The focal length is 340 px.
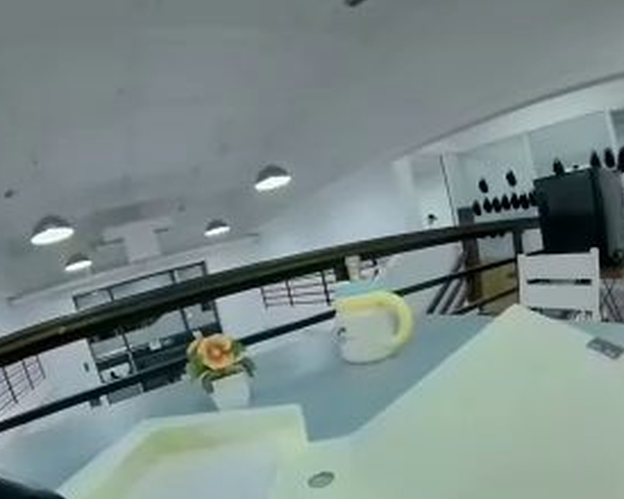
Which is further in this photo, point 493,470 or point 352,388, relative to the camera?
point 352,388

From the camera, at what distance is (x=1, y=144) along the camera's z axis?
114.09 inches

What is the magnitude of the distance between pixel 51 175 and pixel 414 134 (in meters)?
4.527

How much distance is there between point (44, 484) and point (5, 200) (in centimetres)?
486.3

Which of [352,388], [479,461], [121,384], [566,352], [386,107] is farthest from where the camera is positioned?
[386,107]

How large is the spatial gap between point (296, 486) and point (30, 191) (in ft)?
16.835

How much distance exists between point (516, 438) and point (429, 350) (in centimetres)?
53.1

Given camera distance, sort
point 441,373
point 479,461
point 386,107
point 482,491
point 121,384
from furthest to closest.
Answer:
point 386,107 > point 121,384 > point 441,373 > point 479,461 > point 482,491

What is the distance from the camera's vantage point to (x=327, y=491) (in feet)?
0.896

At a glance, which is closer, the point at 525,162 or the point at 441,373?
the point at 441,373

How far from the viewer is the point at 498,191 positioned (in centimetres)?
554.9

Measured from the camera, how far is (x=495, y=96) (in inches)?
139.40

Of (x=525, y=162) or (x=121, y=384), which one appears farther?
(x=525, y=162)

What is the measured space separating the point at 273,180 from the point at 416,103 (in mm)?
2242

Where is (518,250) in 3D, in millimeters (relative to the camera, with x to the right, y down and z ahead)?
(1294, -56, 2108)

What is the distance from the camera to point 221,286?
1040 millimetres

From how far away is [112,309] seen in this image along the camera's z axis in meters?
0.864

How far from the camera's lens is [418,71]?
4.141m

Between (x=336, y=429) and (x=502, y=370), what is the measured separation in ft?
0.787

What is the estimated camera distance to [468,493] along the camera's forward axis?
167mm

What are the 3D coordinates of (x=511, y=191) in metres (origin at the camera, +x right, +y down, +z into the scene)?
(3.103, -1.041, 5.359)

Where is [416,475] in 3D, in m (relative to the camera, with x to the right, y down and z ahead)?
(0.087, 0.165, 0.221)

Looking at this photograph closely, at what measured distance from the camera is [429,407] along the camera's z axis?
30.2 centimetres
